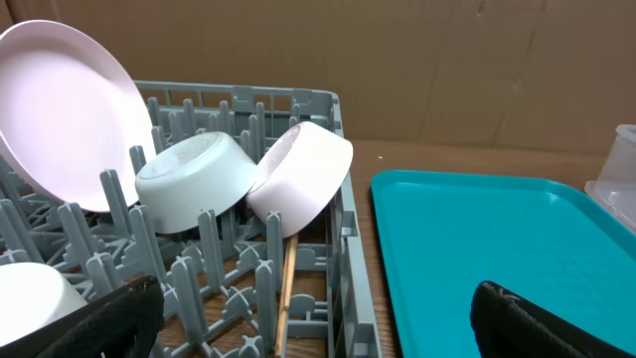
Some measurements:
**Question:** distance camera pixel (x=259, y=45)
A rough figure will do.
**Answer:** 541 mm

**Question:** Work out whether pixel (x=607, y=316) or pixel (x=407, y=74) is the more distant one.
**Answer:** Pixel (x=407, y=74)

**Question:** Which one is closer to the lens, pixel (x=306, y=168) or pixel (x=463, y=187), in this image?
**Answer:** Pixel (x=306, y=168)

